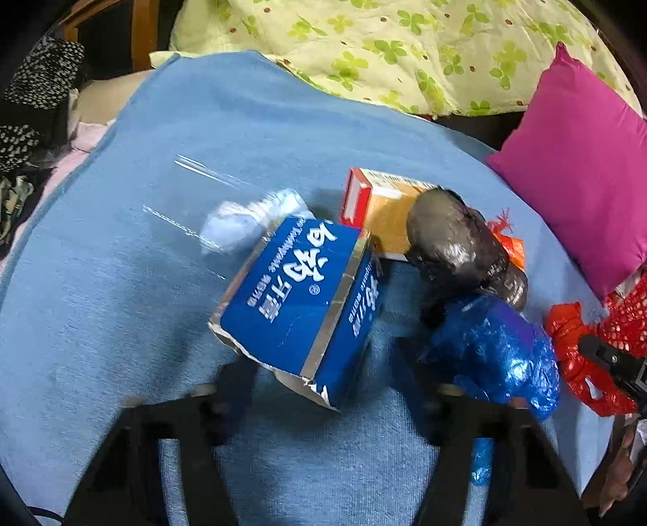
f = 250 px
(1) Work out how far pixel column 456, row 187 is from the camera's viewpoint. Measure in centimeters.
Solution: 26.4 centimeters
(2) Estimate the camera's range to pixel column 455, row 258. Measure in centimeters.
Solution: 9.3 centimeters
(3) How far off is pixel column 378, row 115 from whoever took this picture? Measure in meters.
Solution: 0.371 meters
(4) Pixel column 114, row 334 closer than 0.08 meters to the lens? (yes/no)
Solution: No
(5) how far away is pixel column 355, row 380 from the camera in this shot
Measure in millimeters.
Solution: 122 millimeters
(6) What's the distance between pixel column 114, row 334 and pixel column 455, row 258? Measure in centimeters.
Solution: 18.5 centimeters
